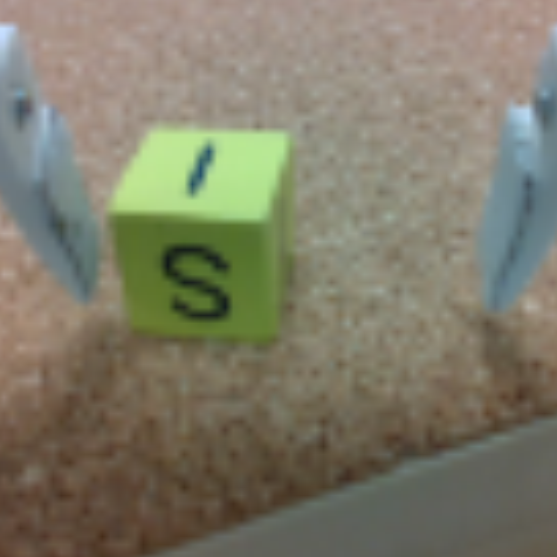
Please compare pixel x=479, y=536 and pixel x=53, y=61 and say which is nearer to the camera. pixel x=479, y=536
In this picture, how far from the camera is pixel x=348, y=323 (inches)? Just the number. 7.9
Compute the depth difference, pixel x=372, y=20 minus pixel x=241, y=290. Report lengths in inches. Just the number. 5.5
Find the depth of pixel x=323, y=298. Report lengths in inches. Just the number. 8.2
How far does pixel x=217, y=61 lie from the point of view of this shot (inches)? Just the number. 12.0
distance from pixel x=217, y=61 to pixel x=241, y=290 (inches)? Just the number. 5.6
